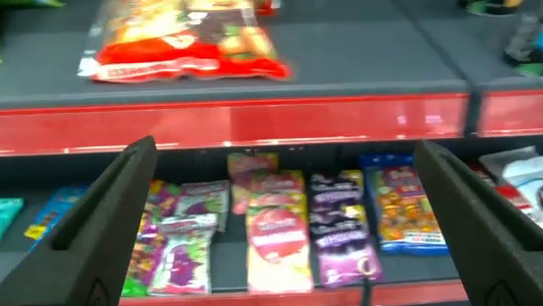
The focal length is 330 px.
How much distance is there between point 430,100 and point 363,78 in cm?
5.9

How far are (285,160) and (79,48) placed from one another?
49.1cm

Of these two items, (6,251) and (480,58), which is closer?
(480,58)

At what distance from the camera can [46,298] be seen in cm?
6.2

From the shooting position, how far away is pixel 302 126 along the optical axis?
0.955ft

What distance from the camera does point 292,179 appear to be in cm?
73.5

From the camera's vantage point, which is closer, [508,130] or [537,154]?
[508,130]

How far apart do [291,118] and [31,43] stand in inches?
12.03

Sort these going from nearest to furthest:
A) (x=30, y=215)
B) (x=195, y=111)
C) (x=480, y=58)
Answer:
(x=195, y=111) → (x=480, y=58) → (x=30, y=215)

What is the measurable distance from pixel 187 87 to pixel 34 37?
0.23m

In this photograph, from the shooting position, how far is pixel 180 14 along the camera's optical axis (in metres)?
0.29

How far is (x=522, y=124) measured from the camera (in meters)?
0.30

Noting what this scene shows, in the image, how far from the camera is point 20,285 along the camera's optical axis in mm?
65

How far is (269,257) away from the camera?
606mm

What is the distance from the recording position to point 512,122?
0.30 metres

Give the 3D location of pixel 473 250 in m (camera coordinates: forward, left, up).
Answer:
(0.093, -0.056, -0.027)

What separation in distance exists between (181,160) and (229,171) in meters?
0.11

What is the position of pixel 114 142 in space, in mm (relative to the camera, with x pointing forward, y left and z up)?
(286, 136, 9)

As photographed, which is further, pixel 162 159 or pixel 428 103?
pixel 162 159

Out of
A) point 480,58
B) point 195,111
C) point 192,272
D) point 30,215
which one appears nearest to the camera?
point 195,111

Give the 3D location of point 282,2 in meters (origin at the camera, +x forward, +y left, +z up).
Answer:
(0.436, -0.015, 0.193)

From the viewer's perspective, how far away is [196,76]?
29.8 cm

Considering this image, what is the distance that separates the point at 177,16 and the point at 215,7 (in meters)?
0.03
